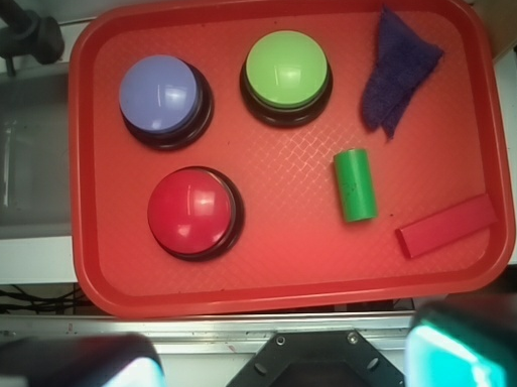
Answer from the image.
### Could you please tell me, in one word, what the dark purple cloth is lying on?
Tray

### i need the depth for the purple button at pixel (x=160, y=95)
[inches]
around 11.0 inches

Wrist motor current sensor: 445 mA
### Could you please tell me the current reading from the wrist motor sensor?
445 mA

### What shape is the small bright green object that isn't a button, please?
A cylinder

### Would you mind estimating how wide the red block at pixel (x=444, y=228) is? [inches]
around 1.2 inches

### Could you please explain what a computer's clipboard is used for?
It temporarily holds copied or cut data so that it can be pasted elsewhere.

### Next, the distance between the red block at pixel (x=444, y=228) and the red tray at pixel (x=287, y=289). [inches]
around 6.1 inches

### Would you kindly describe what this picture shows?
A red tray seen from above holds three round buttons in blue-purple, green and red, along with a dark purple cloth, a green cylinder and a red block.

